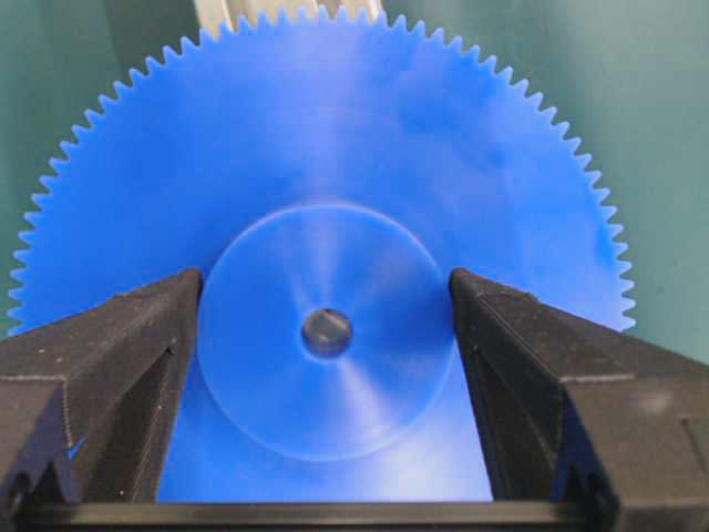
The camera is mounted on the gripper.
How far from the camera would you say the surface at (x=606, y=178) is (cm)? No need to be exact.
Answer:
Around 25 cm
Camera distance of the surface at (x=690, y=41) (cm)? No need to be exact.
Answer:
Around 24 cm
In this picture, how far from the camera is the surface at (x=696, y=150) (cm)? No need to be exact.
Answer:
Around 24 cm
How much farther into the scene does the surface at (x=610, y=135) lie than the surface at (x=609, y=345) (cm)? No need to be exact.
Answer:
Around 14 cm
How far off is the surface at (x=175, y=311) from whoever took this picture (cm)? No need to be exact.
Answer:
Around 14 cm
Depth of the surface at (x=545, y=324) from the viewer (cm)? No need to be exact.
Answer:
Around 11 cm
